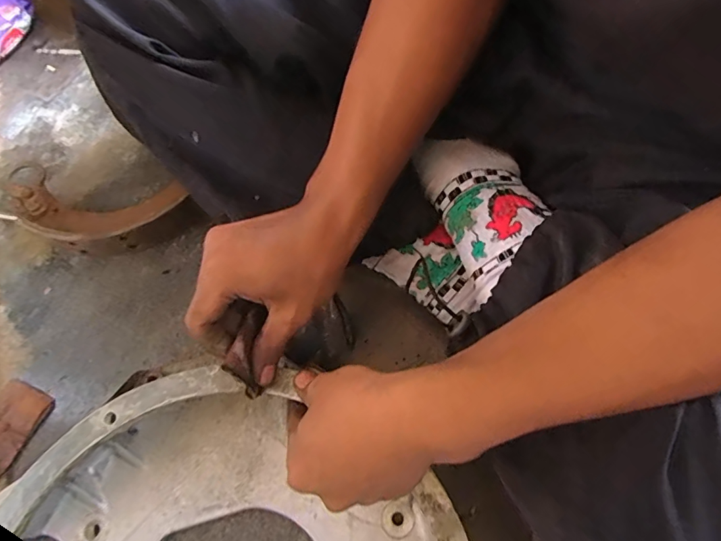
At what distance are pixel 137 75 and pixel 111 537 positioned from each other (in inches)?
14.12

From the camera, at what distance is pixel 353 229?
0.317 metres

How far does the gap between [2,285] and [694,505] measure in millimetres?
590

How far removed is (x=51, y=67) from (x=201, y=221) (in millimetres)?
325

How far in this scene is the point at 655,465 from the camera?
199 mm

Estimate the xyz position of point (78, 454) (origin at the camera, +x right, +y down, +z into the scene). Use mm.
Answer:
(-203, 133, 341)

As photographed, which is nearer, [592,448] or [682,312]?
[682,312]

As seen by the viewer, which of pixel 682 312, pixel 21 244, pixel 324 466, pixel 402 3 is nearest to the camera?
pixel 682 312

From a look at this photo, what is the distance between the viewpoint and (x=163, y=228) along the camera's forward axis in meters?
0.468

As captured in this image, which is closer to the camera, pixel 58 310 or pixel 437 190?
pixel 437 190

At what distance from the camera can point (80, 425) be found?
0.348 m

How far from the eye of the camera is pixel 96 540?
14.56 inches

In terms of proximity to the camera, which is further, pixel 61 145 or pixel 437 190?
pixel 61 145

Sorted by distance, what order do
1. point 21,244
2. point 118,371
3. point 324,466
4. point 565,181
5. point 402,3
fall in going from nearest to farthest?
point 324,466 < point 402,3 < point 565,181 < point 118,371 < point 21,244

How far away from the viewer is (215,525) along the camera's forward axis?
0.376 m

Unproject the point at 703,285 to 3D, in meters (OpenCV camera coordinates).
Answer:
(0.148, 0.006, 0.184)

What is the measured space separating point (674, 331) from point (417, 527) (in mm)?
259

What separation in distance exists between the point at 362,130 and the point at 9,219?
425 millimetres

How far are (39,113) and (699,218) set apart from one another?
2.226ft

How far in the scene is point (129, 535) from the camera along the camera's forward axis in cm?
36.9

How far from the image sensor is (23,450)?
411mm

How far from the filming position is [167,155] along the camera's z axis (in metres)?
0.389

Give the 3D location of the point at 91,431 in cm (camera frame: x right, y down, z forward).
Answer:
(-19.6, 11.8, 34.5)
